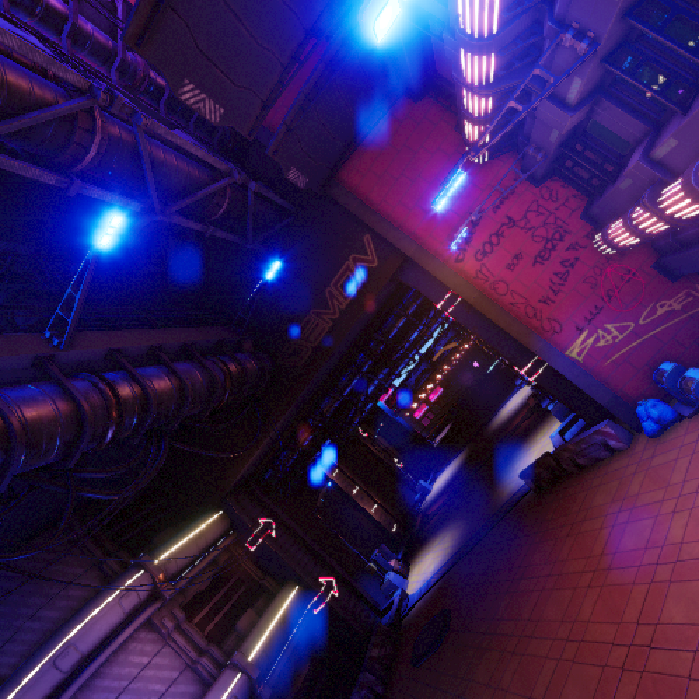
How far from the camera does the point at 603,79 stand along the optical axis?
850 centimetres

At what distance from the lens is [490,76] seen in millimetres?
9196

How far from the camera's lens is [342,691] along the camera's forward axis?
1752 centimetres

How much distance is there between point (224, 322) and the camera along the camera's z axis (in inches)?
766

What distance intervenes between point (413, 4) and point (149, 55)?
21.7ft

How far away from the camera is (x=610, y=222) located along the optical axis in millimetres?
12039

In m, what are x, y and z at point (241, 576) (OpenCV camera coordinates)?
(-4.71, 9.87, 19.17)

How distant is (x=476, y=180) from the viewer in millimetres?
14293

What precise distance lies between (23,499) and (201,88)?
8830 mm

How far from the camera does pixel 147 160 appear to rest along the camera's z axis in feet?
33.7

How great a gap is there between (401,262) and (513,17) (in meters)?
9.45

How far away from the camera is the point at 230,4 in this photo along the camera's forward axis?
8049 mm

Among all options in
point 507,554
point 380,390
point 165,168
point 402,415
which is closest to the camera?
point 165,168

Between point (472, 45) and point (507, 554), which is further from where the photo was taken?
point (507, 554)

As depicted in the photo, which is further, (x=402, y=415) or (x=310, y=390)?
(x=402, y=415)

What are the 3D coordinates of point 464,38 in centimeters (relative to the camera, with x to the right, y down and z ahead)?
(200, -542, 800)

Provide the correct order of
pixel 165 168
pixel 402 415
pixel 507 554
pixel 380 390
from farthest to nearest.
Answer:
pixel 402 415 > pixel 380 390 > pixel 507 554 > pixel 165 168

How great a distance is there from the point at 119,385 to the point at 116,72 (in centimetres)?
857

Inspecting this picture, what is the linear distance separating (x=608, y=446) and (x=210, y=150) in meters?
15.5

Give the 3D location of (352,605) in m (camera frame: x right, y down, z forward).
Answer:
(0.11, 11.64, 20.07)

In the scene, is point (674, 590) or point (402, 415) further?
point (402, 415)

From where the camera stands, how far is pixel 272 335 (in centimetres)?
1871

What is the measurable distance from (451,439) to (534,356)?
29404 millimetres
